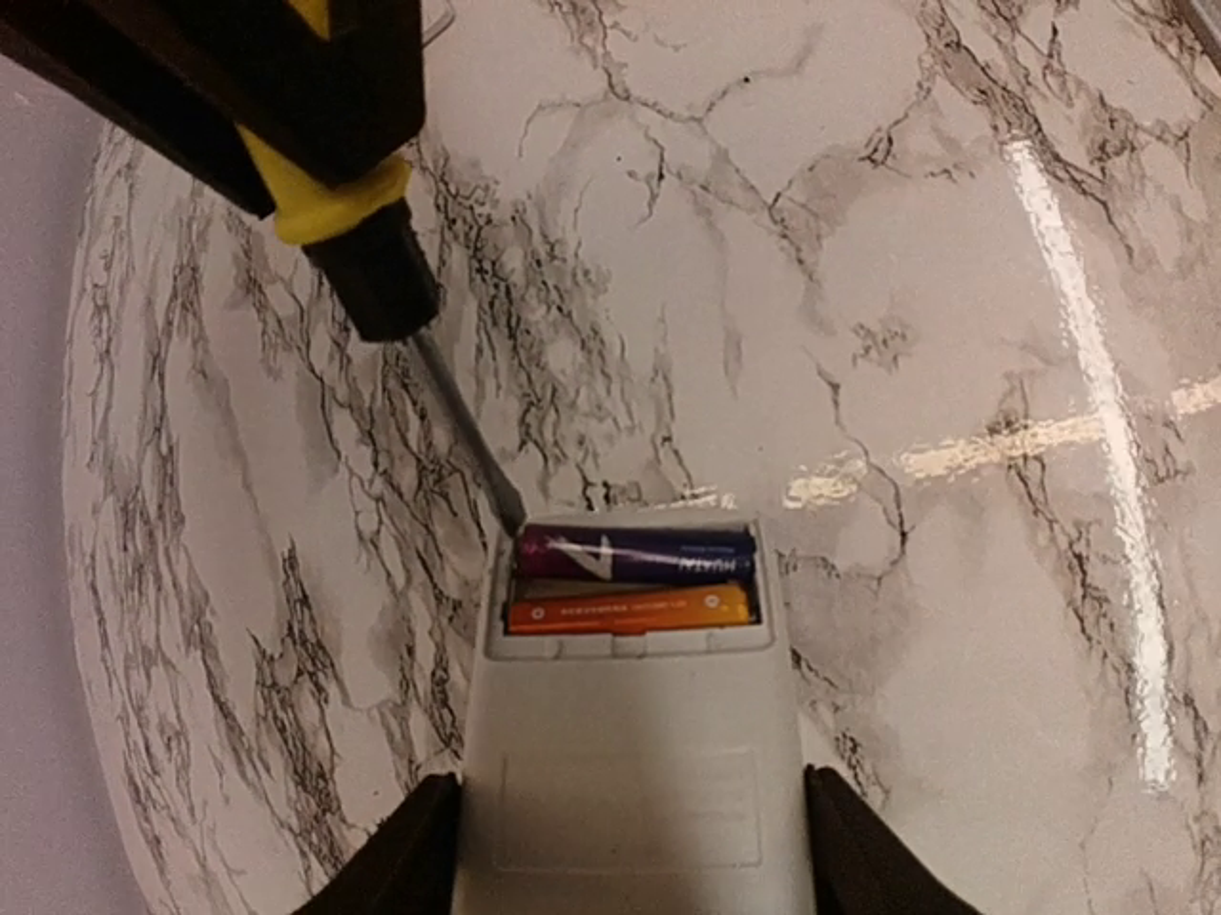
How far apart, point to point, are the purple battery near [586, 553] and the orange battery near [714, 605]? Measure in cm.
2.5 cm
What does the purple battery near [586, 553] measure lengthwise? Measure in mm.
43 mm
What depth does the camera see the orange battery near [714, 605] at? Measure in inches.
4.3 in
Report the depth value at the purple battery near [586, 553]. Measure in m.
0.115 m
